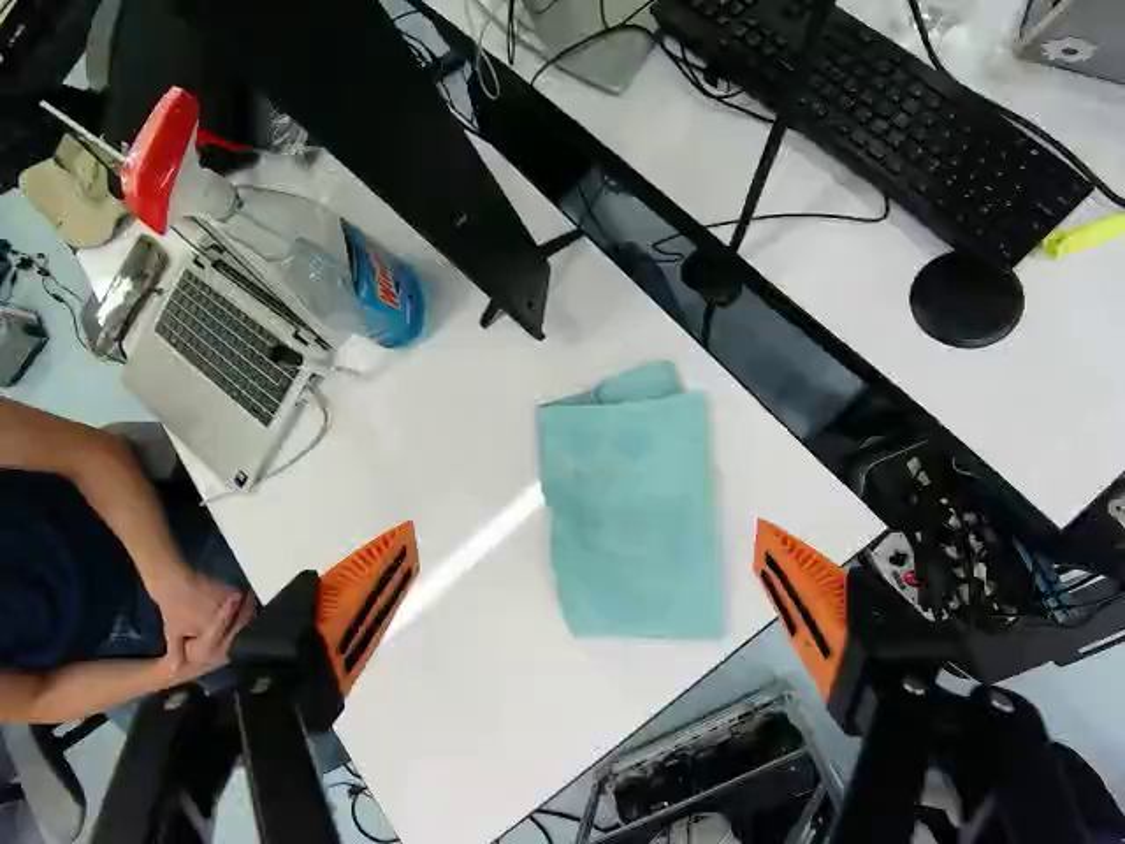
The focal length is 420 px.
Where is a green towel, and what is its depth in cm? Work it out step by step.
Pixel: (637, 509)
Endpoints: (619, 373), (640, 636)
Span in the image = √((640 - 619)² + (636 - 373)²) = 264 px
True span ≈ 26.2 cm
Distance = focal length · true span / span in the image = 420 · 26.2 / 264 = 41.7 cm
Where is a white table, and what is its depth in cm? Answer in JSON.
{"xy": [440, 739], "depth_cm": 45.6}
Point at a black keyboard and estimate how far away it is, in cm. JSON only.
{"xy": [879, 116], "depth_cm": 38.3}
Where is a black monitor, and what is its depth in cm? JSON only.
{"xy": [380, 152], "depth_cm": 20.0}
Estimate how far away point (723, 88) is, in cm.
44.4
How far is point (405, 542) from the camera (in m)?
0.169
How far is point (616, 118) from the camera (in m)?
0.472
